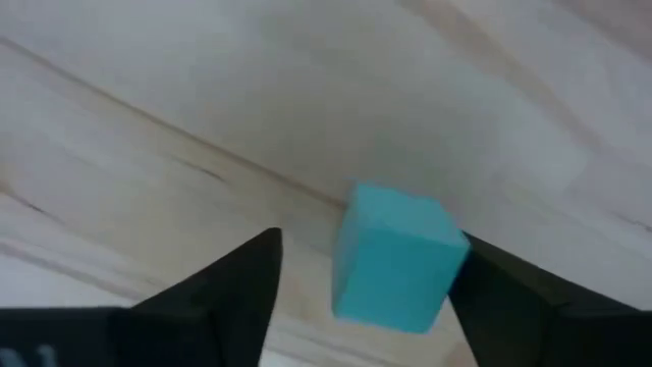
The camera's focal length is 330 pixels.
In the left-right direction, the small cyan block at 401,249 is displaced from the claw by 0.8 centimetres to the right.
